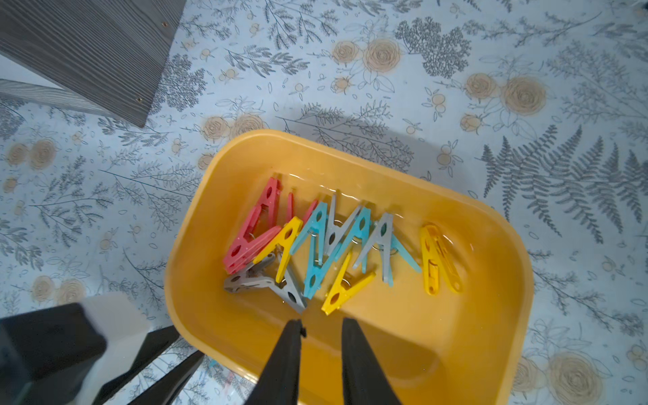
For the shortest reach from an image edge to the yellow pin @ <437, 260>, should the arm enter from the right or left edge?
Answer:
right
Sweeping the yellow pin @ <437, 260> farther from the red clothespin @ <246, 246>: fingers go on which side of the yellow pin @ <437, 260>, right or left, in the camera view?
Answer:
left
